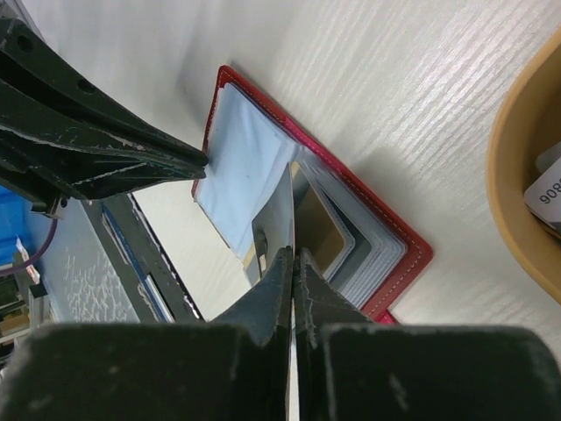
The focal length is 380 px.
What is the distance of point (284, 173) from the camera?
192 millimetres

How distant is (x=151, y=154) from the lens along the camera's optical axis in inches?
8.83

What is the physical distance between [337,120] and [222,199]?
99mm

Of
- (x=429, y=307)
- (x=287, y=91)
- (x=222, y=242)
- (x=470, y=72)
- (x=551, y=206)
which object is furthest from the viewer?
(x=222, y=242)

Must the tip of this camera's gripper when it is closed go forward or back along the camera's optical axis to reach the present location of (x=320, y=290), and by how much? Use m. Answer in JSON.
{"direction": "back", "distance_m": 0.051}

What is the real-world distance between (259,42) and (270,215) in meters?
0.095

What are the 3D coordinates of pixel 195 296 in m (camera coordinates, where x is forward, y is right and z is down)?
(0.321, -0.071, 0.072)

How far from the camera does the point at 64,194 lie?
0.246 metres

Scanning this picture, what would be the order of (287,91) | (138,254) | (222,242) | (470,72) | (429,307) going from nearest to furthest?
(470,72)
(429,307)
(287,91)
(222,242)
(138,254)

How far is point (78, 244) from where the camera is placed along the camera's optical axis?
0.535 m

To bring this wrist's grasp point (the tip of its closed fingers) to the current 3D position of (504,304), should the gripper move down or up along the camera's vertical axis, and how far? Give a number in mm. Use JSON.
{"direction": "down", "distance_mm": 19}

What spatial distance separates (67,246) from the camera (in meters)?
0.584

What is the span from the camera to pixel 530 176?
107mm

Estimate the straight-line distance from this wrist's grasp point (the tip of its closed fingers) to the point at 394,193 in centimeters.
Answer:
5.3

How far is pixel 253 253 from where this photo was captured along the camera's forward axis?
8.23 inches

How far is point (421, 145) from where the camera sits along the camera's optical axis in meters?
0.151

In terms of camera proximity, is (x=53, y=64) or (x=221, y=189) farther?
(x=221, y=189)

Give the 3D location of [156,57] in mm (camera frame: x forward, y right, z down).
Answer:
(287, -92, -115)

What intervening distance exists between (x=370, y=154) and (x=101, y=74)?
12.19 inches

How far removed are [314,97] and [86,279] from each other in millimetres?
483

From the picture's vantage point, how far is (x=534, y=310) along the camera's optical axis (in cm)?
13.2

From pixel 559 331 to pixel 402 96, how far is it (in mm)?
104

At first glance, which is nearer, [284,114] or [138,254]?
[284,114]

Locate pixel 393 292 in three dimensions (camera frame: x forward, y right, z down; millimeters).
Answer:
(169, 51, 37)

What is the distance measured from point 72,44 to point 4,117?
11.03 inches

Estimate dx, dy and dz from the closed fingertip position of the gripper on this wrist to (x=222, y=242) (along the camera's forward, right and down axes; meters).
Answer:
(0.124, -0.047, 0.006)

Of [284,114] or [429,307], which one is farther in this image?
[284,114]
